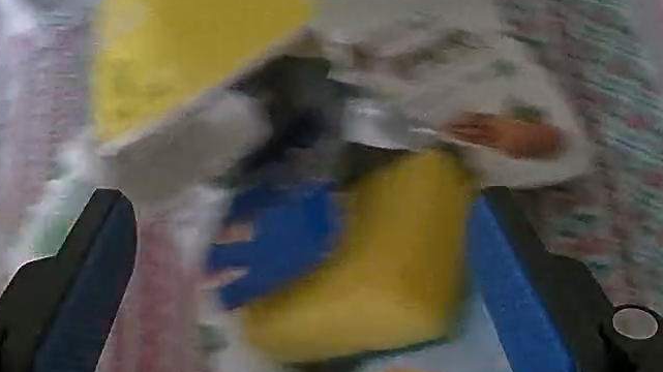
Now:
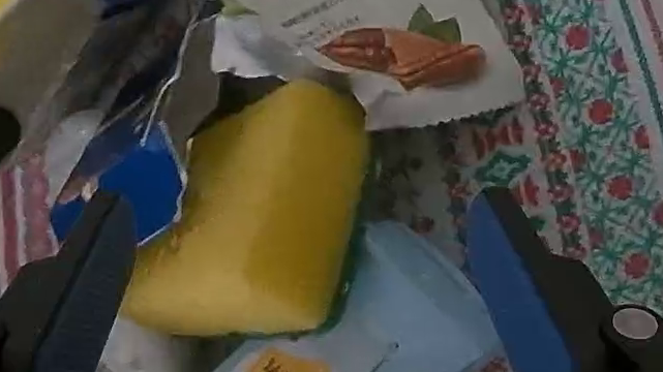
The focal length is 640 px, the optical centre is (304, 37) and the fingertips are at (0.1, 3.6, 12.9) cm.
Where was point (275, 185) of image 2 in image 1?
[395, 231]
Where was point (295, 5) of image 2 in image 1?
[419, 92]
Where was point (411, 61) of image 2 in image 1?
[509, 138]
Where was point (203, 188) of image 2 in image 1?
[331, 235]
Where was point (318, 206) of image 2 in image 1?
[431, 247]
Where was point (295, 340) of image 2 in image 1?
[408, 358]
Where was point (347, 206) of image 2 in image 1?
[456, 248]
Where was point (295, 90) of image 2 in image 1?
[417, 158]
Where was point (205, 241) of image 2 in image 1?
[327, 278]
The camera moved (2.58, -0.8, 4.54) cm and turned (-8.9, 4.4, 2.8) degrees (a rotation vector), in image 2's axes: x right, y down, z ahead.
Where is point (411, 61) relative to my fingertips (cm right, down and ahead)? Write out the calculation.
Match in image 1: (509, 138)
Lens distortion: too large to triangulate
Estimated depth ≈ 16.5 cm
Right of the camera = (x - centre x) * depth / focal length = (411 - 304) * 16.5 / 640 = 2.8 cm
Down from the camera = (y - centre y) * depth / focal length = (61 - 37) * 16.5 / 640 = 0.6 cm
Offset = (right, down, depth) - fingertips = (2.8, 0.6, 16.5) - (0.1, 3.6, 12.9) = (2.7, -3.0, 3.6) cm
If I closed now, would that point be between the fingertips? no
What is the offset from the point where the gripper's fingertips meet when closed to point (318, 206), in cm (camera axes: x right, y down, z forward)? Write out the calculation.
Match in image 1: (431, 247)
Lens distortion: too large to triangulate
Estimated depth ≈ 14.1 cm
Right of the camera = (x - centre x) * depth / focal length = (318 - 304) * 14.1 / 640 = 0.3 cm
Down from the camera = (y - centre y) * depth / focal length = (206 - 37) * 14.1 / 640 = 3.7 cm
Offset = (right, down, depth) - fingertips = (0.3, 3.7, 14.1) - (0.1, 3.6, 12.9) = (0.2, 0.1, 1.2) cm
If I closed now, would that point be between the fingertips? maybe
